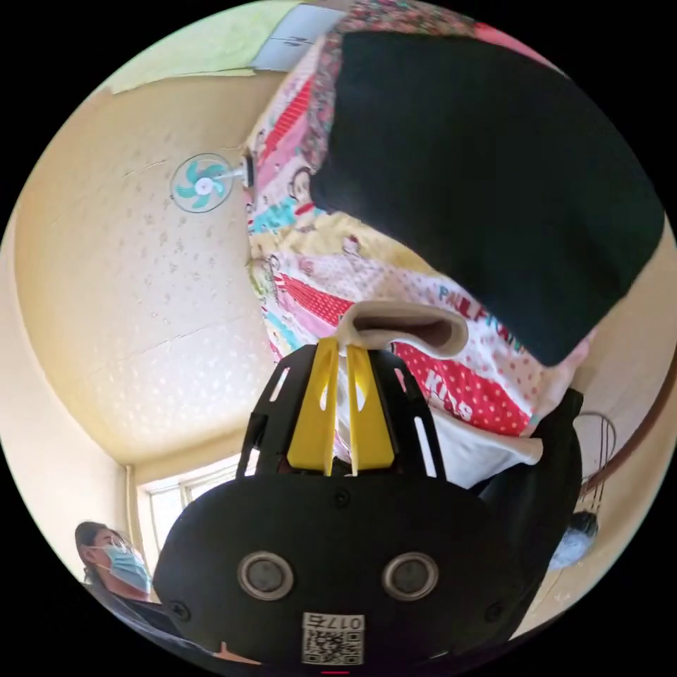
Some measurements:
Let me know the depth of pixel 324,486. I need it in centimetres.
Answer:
About 4.7 centimetres from the camera.
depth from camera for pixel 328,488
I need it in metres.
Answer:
I'd say 0.046 metres.
